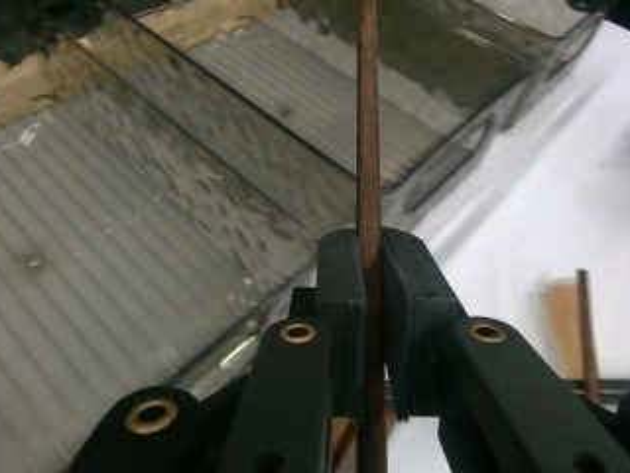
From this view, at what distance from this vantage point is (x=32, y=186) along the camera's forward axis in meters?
0.256

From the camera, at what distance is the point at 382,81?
0.338 m

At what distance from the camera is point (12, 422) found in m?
0.183

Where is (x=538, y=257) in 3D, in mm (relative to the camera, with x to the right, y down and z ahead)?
(140, 13, 263)

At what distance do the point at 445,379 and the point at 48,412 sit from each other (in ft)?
0.609

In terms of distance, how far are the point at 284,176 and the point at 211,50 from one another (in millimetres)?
200

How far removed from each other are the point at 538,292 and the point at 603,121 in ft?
0.671

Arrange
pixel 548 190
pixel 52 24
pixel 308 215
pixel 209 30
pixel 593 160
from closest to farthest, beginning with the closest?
pixel 308 215 → pixel 52 24 → pixel 548 190 → pixel 593 160 → pixel 209 30

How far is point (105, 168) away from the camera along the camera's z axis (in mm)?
269

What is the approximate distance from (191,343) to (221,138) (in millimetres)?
112

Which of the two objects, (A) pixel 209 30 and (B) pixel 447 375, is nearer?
(B) pixel 447 375

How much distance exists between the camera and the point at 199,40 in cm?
36.2

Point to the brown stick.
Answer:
[369, 148]

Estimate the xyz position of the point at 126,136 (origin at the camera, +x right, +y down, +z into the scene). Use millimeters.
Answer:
(-107, -57, 247)

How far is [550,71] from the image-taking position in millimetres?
321

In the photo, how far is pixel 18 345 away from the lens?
0.202 meters

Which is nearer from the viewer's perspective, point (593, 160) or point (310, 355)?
point (310, 355)

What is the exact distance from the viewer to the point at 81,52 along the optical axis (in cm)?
22.5
